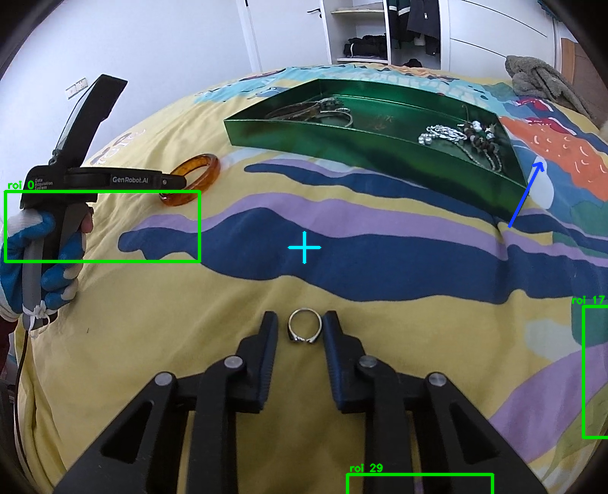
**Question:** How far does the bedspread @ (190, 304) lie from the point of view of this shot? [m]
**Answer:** 0.121 meters

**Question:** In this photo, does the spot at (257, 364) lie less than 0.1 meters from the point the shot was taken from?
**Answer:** yes

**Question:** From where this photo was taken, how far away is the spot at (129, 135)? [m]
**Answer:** 0.527 meters

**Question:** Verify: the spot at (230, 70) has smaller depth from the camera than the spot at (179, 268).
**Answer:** no

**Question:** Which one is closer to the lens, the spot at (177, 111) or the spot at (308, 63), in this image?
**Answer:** the spot at (177, 111)

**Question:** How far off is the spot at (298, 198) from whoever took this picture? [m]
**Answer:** 0.159 meters

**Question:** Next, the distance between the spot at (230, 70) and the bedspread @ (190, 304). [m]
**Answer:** 2.507 meters

